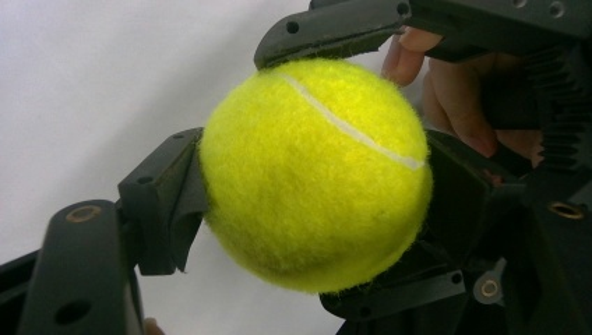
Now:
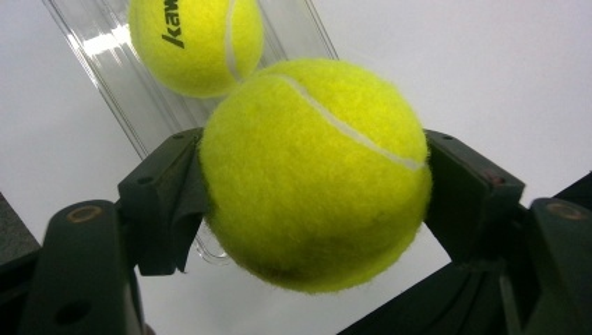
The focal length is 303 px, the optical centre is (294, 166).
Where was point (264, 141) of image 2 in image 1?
moved
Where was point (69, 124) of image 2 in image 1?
out of view
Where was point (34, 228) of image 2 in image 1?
out of view
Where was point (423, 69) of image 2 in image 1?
hidden
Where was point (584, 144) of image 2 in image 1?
hidden
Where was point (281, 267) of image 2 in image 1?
on the gripper
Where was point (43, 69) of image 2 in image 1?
out of view
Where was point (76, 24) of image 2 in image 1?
out of view
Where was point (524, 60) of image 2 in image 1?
hidden
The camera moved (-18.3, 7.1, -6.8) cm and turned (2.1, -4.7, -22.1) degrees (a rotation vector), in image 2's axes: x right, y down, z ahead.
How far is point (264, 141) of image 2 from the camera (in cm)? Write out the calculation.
Same point in image 1: it moved, so can't triangulate
Depth ≈ 7.5 cm
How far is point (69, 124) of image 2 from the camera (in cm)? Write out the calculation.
Same point in image 1: out of view, so can't triangulate
Depth ≈ 18.7 cm
